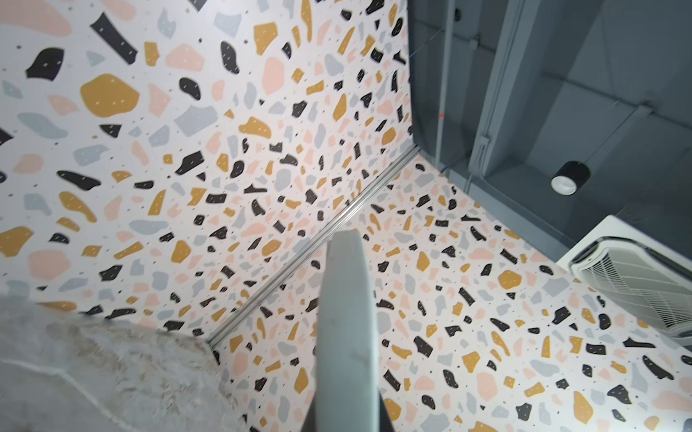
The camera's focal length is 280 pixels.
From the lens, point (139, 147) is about 465 mm away.
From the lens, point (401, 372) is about 752 mm away.
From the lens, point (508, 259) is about 852 mm away.
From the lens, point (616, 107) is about 2237 mm away.
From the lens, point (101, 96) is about 401 mm away.
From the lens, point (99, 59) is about 380 mm away.
